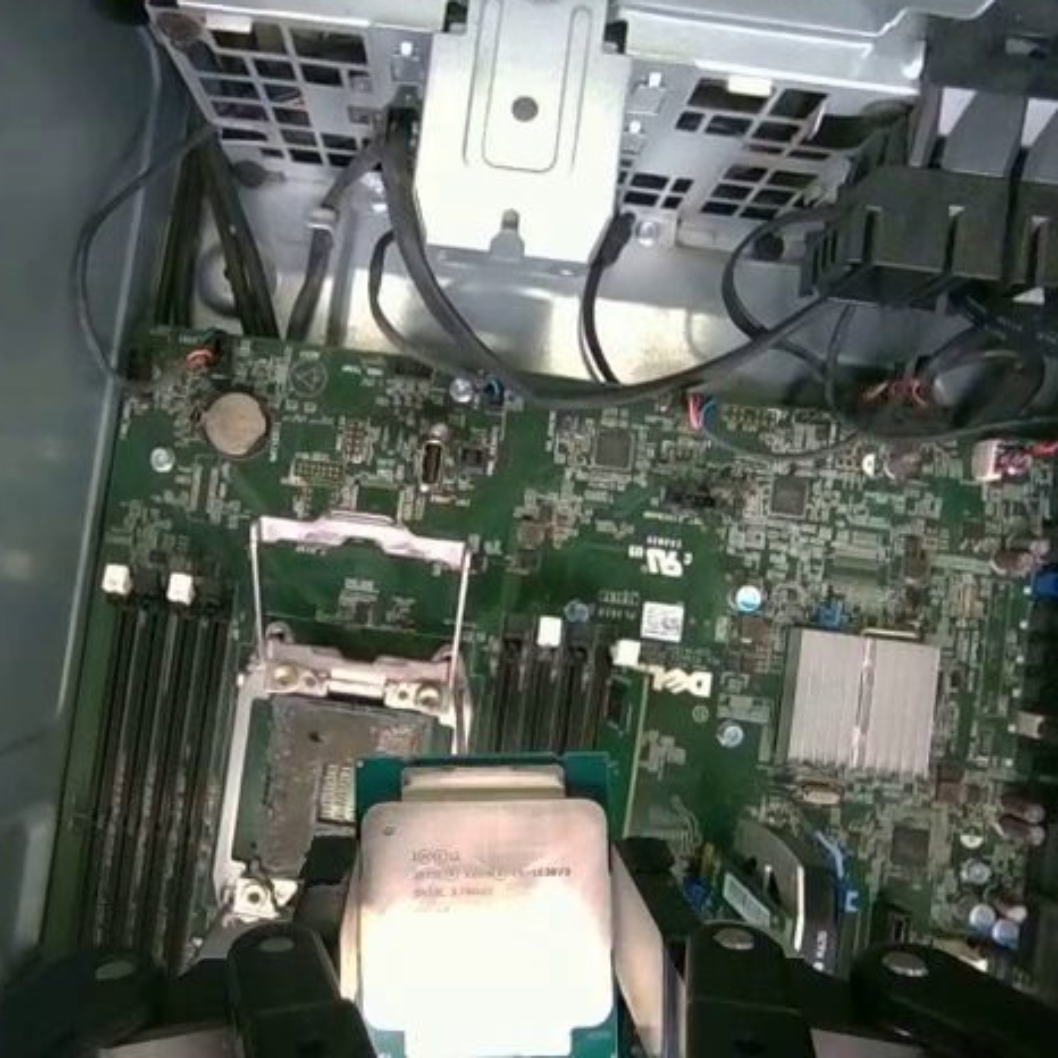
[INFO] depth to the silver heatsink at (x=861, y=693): 11.0 in.
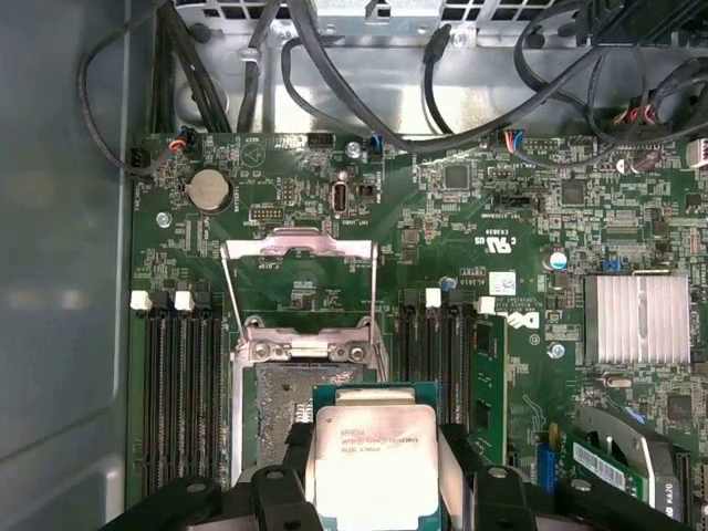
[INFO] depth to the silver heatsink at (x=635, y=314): 8.0 in.
